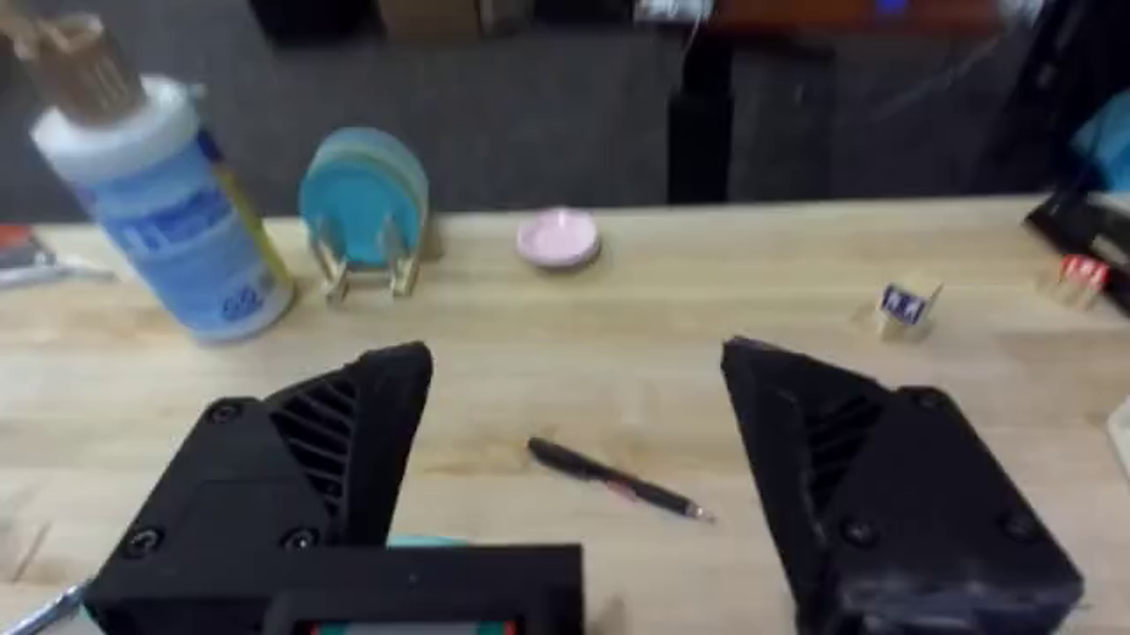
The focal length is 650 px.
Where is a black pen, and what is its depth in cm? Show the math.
Pixel: (555, 457)
Opposite edges: (529, 445), (713, 522)
Span in pixels = √((713 - 529)² + (522 - 445)²) = 199 px
Real span ≈ 14.3 cm
Depth = focal length · real span / span in pixels = 650 · 14.3 / 199 = 46.7 cm
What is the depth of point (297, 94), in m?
2.859
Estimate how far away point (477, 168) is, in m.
2.314
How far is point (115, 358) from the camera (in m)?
0.605
